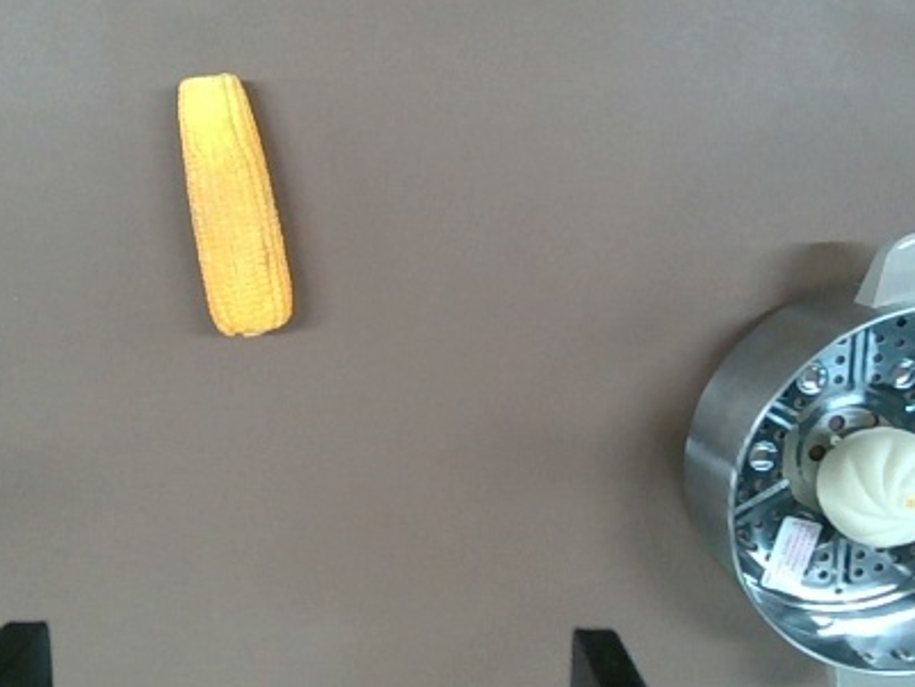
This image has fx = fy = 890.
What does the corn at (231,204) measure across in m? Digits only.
0.047
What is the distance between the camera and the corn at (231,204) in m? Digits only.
0.506
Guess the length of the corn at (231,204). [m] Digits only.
0.151
